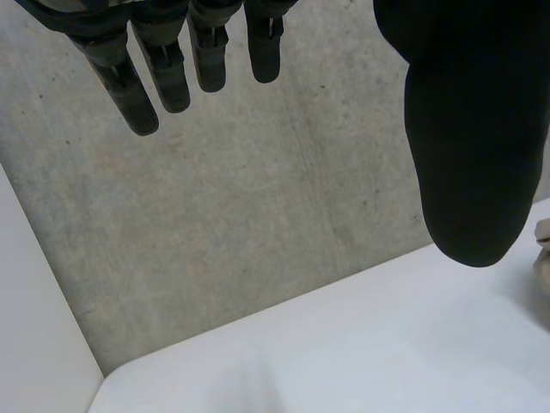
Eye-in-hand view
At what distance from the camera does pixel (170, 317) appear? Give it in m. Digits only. 0.733
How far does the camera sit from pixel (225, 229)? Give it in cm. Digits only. 72.6
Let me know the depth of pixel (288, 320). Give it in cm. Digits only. 69.8
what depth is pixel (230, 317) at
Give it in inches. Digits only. 29.7
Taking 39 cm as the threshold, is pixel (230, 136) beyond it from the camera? yes
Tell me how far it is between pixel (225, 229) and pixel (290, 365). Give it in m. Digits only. 0.299
